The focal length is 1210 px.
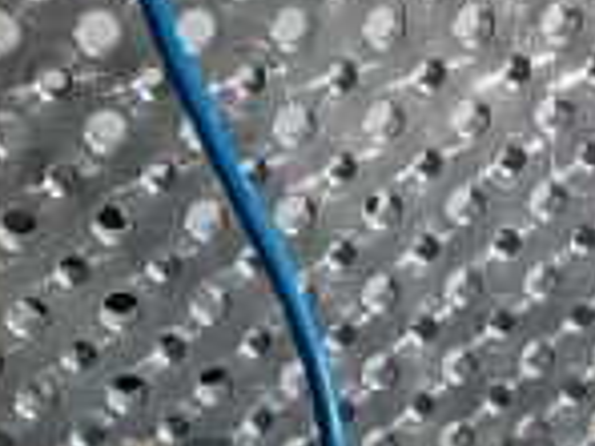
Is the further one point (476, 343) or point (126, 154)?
point (476, 343)

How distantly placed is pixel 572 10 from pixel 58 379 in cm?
14.1

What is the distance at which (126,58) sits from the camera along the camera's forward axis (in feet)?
0.841

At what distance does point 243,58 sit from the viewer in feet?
0.855

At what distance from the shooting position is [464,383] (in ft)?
0.955

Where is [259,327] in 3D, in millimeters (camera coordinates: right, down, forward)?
(-9, 24, 278)

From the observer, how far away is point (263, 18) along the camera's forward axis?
0.851ft

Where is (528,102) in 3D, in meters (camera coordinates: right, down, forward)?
(0.052, -0.027, 0.275)

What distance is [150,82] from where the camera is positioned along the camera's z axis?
0.260m

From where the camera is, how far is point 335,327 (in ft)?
0.926

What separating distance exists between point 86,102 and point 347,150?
0.186 ft

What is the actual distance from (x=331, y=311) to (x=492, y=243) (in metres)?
0.041

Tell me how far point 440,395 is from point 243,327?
2.07 inches

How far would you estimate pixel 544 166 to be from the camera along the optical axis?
0.917 ft

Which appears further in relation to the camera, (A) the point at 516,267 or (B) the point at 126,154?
(A) the point at 516,267

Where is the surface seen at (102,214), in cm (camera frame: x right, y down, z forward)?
(-4.3, -0.2, 26.8)

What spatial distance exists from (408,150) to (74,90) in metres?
0.073

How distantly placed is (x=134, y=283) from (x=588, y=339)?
0.112 m

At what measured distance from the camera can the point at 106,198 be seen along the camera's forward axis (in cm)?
26.3

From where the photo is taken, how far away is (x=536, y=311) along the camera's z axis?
0.289 metres

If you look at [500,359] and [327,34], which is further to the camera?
[500,359]
